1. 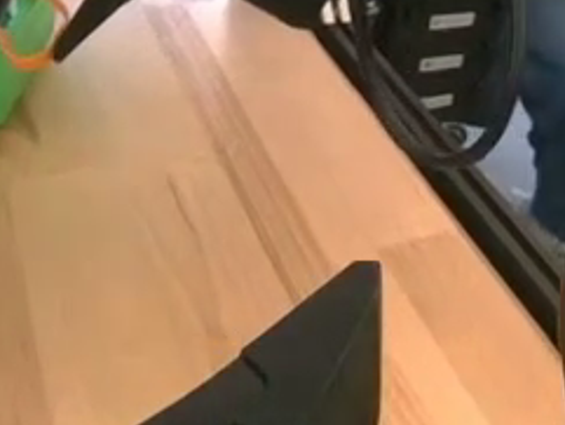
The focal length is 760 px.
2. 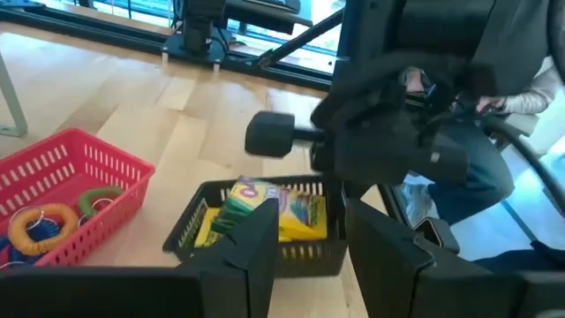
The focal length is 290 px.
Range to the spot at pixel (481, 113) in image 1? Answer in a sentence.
That's 73.2 cm.
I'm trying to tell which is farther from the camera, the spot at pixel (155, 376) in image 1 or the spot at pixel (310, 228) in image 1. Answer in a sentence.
The spot at pixel (310, 228) in image 1 is the farther one.
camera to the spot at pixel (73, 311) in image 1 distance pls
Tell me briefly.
Close to 30.2 cm.
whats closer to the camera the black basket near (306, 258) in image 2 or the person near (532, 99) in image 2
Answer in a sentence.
It's the black basket.
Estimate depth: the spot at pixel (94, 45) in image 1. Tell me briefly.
Around 44.0 cm.
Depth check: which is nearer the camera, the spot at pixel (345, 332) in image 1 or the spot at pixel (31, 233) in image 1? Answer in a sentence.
The spot at pixel (345, 332) in image 1 is closer to the camera.
